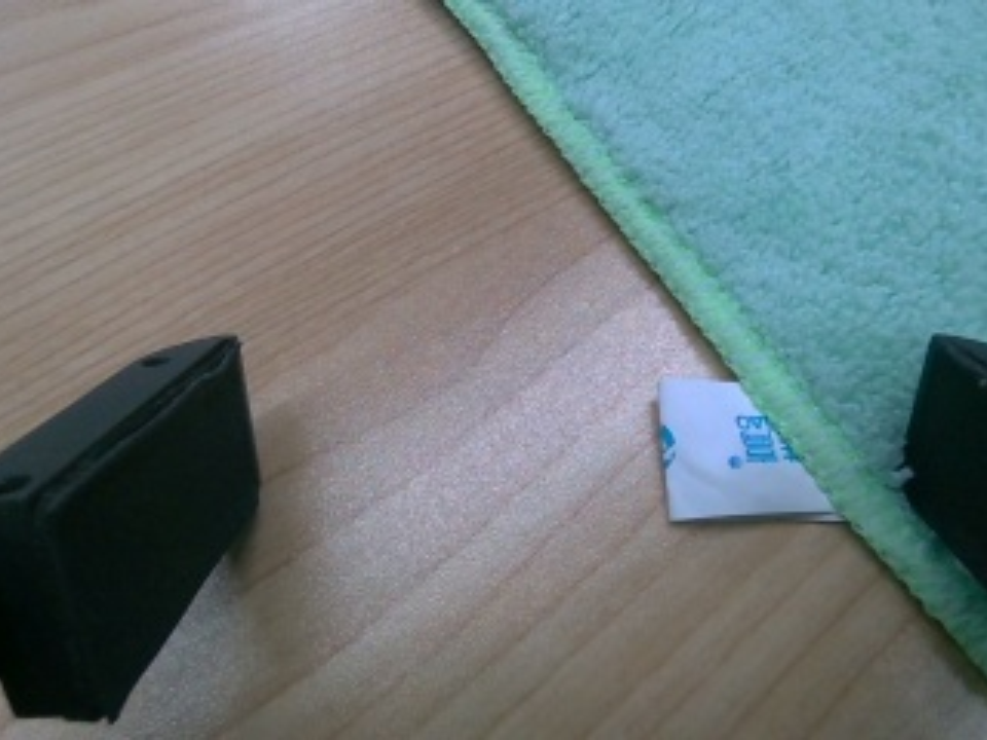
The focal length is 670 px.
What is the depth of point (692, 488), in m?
0.096
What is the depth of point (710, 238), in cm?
10.7
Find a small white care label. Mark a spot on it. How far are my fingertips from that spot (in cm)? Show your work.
Where the fingertips would meet: pixel (566, 341), depth ≈ 10.8 cm
Small white care label: pixel (735, 470), depth ≈ 9.7 cm
Forward = object depth - fingertip depth = 9.7 - 10.8 = -1.1 cm
Right of the fingertips ≈ 2.4 cm
Down from the fingertips ≈ 1.9 cm
Distance = √(forward² + right² + down²) = √((-1.1)² + 2.4² + 1.9²) = 3.3 cm
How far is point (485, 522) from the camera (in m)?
0.095
